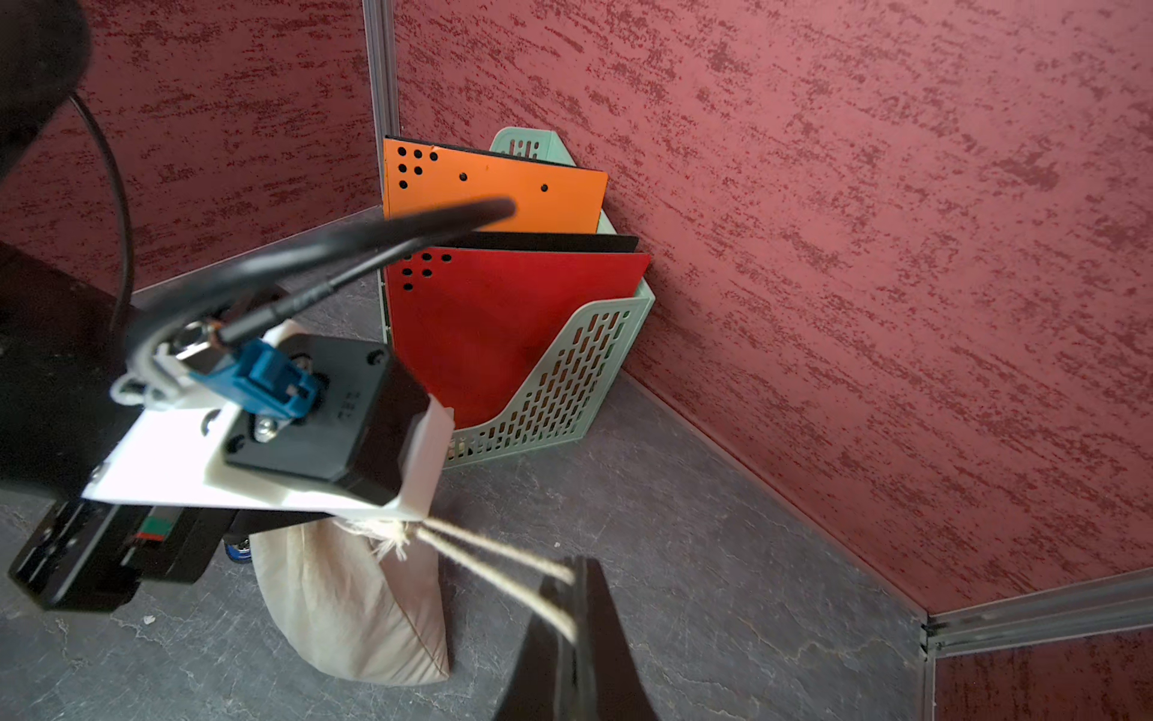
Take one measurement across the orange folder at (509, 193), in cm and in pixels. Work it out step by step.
Actual span ≈ 23.2 cm
Edge pixels: (386, 176), (600, 206)
Span in pixels = √((600 − 386)² + (206 − 176)²) = 216 px
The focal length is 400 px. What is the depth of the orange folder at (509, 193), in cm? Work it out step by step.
Depth = focal length × actual span / span in pixels = 400 × 23.2 / 216 = 43.0 cm
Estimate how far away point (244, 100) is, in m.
0.59
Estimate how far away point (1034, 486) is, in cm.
44.5
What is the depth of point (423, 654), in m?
0.38
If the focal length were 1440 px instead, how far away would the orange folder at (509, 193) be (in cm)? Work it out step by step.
Depth = focal length × actual span / span in pixels = 1440 × 23.2 / 216 = 154.7 cm
